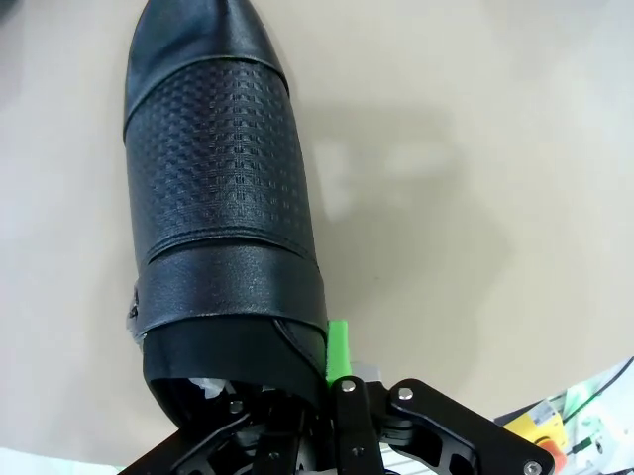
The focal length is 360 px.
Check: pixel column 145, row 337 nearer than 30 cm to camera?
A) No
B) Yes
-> B
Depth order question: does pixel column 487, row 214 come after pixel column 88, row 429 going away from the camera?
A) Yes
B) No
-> B
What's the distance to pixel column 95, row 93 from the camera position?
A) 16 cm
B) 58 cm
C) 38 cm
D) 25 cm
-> A
